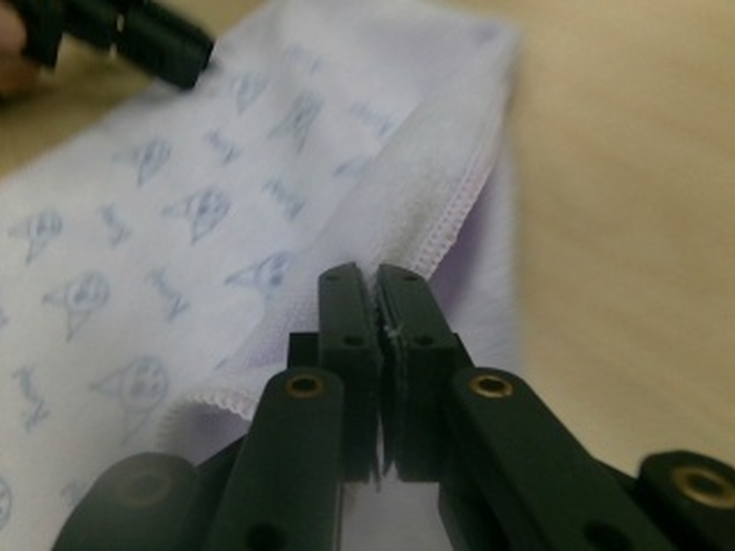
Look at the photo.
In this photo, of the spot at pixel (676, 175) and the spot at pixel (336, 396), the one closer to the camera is the spot at pixel (336, 396).
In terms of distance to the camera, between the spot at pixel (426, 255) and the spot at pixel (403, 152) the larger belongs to the spot at pixel (403, 152).
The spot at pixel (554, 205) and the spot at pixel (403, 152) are 5.9cm apart.
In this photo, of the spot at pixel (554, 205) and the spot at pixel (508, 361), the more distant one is the spot at pixel (554, 205).
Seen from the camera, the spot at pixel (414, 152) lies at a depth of 17.8cm.
